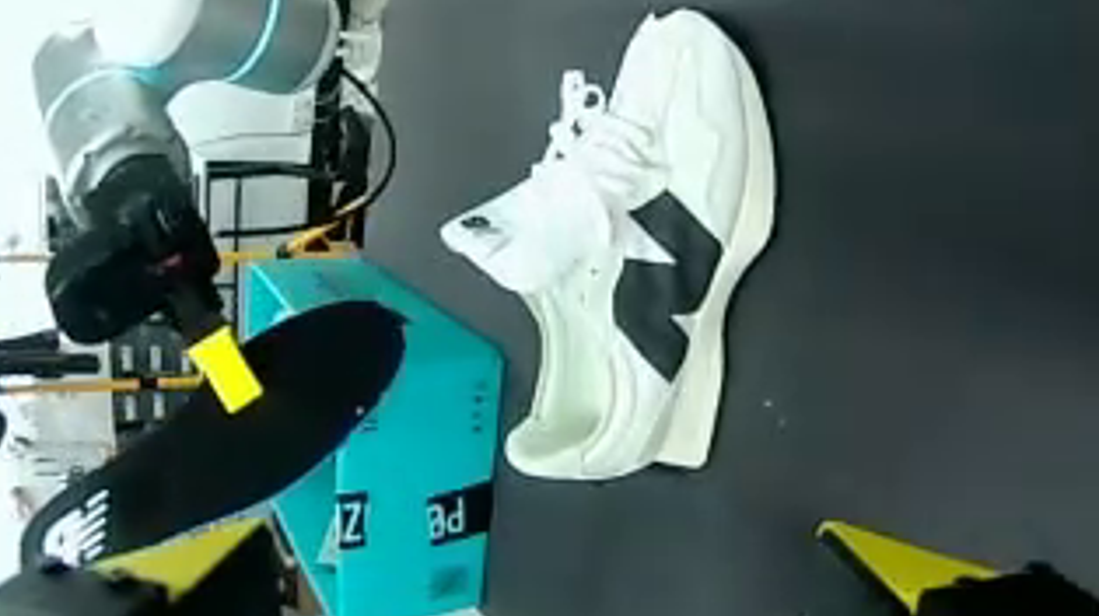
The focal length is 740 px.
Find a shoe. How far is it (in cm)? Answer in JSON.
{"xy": [631, 239], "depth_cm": 40.1}
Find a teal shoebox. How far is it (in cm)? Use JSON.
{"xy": [390, 519], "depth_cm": 63.6}
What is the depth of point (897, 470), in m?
0.341
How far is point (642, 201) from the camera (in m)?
0.403
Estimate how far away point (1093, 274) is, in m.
0.254
